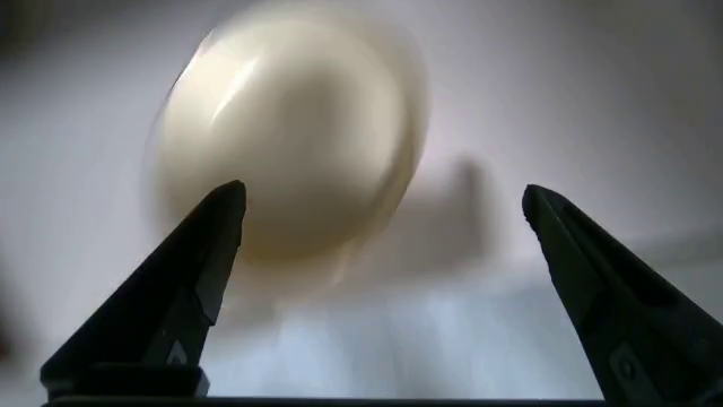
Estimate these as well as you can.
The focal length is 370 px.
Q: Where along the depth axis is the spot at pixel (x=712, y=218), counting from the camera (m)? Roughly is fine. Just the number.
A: 0.15
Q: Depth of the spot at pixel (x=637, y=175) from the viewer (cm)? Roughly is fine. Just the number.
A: 16
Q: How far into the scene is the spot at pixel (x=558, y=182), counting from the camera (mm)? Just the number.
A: 172
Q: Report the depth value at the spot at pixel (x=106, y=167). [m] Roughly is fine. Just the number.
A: 0.25
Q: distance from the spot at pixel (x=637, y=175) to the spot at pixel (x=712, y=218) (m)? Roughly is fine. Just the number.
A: 0.03
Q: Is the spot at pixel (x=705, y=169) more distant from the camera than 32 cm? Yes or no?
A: no
